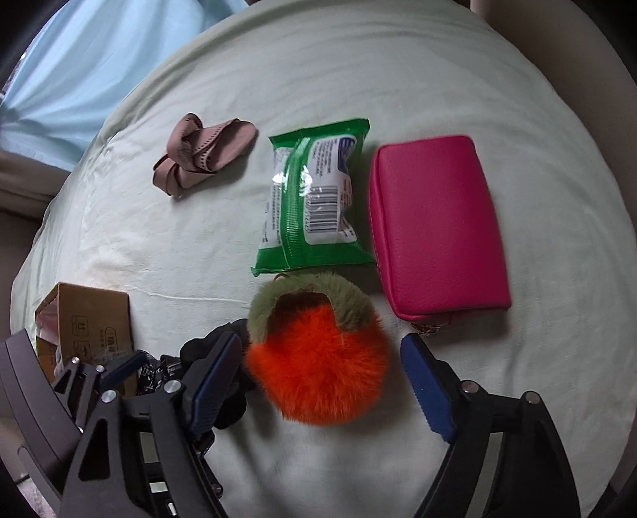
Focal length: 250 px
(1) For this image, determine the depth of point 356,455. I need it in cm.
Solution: 12.9
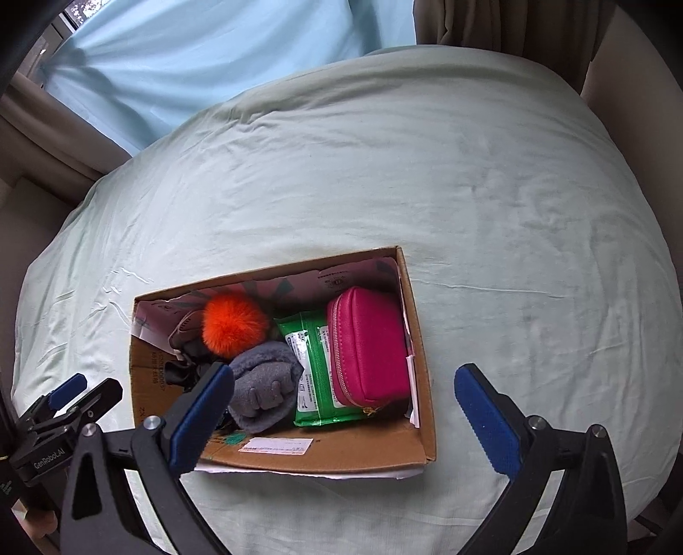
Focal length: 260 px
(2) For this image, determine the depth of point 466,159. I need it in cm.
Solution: 31.0
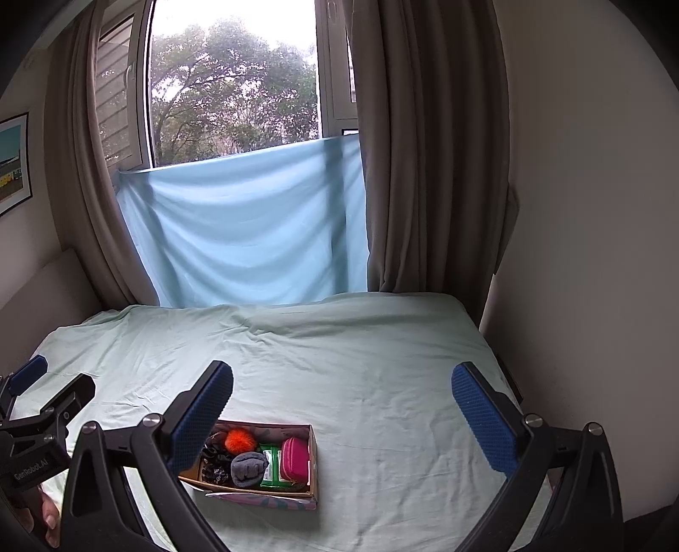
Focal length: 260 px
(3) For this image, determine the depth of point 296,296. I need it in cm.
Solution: 127.7
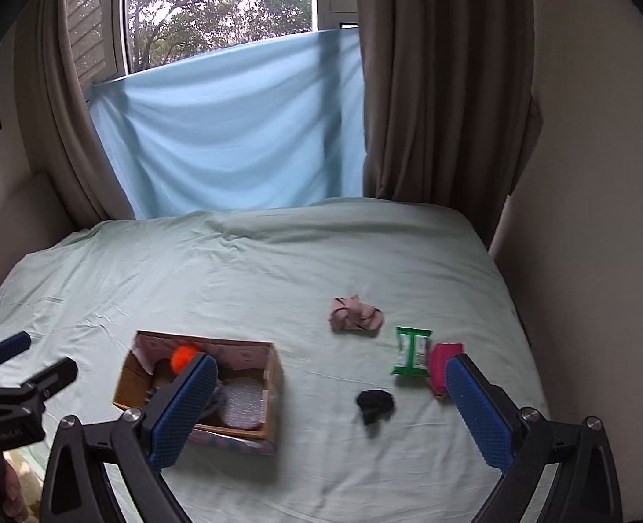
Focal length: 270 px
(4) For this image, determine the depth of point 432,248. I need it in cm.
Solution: 70.4
